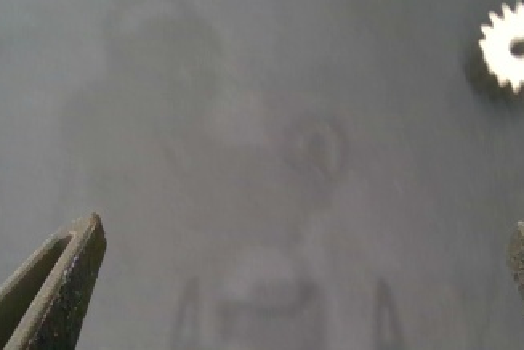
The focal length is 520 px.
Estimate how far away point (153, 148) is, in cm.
29.9
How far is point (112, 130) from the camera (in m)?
0.299
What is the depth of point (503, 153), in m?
0.298
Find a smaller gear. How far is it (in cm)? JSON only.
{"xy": [521, 44], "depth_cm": 27.9}
